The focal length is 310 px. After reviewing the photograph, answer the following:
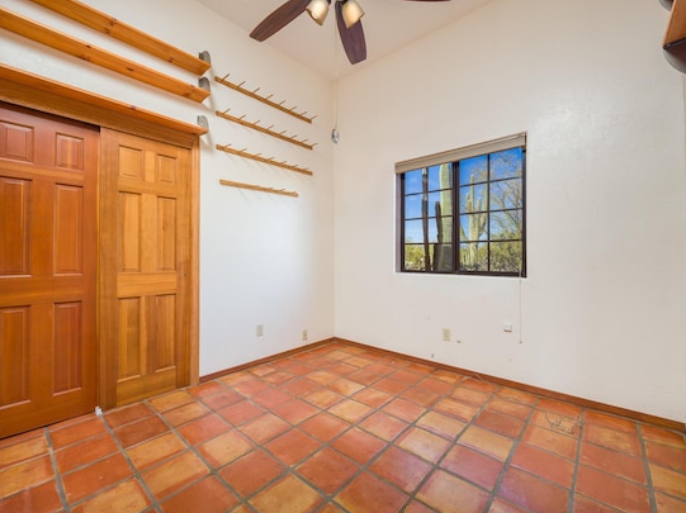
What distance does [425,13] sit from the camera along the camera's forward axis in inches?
112

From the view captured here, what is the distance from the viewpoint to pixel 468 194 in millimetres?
3091

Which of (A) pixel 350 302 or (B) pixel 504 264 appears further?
(A) pixel 350 302

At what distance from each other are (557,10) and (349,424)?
11.5 feet

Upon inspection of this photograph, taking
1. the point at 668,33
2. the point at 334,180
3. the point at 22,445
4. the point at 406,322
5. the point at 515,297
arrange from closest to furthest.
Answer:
the point at 668,33, the point at 22,445, the point at 515,297, the point at 406,322, the point at 334,180

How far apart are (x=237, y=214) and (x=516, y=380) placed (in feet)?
9.60

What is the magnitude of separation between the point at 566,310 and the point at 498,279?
1.70 feet

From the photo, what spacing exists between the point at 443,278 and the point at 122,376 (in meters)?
2.90

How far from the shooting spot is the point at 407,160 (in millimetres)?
3355

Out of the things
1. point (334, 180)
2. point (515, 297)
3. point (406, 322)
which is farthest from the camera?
point (334, 180)

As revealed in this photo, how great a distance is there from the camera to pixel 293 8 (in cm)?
200

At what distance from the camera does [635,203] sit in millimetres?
2223

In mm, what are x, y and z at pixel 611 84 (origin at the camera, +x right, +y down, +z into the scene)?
(1919, -1240, 2281)

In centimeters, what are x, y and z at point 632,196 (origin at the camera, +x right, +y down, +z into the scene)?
(200, -42, 223)

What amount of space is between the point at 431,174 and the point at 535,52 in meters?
1.27

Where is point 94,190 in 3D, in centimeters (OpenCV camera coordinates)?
(-182, -48, 216)

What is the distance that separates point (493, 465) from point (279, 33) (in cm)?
395

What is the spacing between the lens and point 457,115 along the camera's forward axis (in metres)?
3.00

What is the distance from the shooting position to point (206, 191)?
273 cm

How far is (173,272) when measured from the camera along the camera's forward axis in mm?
2576

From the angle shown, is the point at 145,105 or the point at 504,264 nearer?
the point at 145,105

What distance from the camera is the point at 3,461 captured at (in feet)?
5.42
